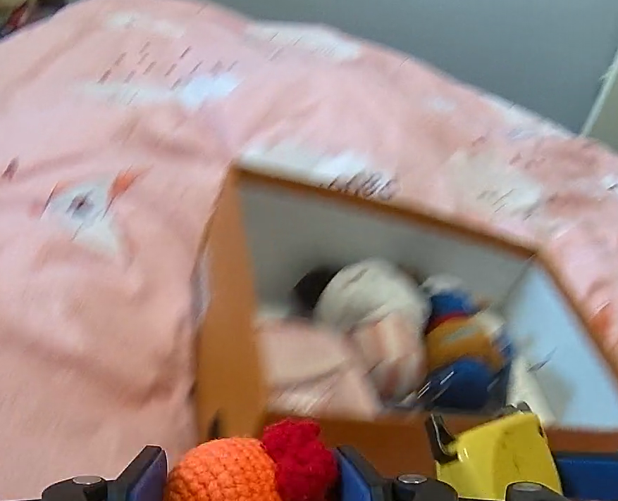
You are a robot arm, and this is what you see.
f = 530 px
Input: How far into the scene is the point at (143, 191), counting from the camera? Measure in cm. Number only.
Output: 42.9
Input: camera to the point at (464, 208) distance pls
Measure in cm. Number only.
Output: 59.9
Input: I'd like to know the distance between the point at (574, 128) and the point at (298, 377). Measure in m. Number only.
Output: 2.296
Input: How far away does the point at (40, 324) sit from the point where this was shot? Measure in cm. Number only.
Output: 25.6
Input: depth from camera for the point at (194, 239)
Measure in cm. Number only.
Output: 42.5
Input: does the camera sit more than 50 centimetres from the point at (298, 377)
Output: No
